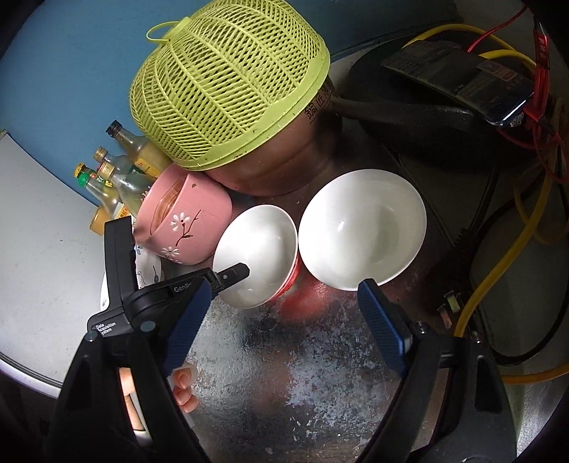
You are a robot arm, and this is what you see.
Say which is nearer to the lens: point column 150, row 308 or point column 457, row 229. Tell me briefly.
Point column 150, row 308 is nearer the lens.
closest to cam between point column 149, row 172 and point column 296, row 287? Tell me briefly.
Should be point column 296, row 287.
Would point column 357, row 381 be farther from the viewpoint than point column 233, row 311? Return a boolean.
false
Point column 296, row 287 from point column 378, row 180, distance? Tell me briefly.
Straight line: 13.7 cm.
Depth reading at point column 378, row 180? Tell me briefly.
17.8 cm from the camera.
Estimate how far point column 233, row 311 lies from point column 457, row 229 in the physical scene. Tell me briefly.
Somewhere around 26.6 cm.
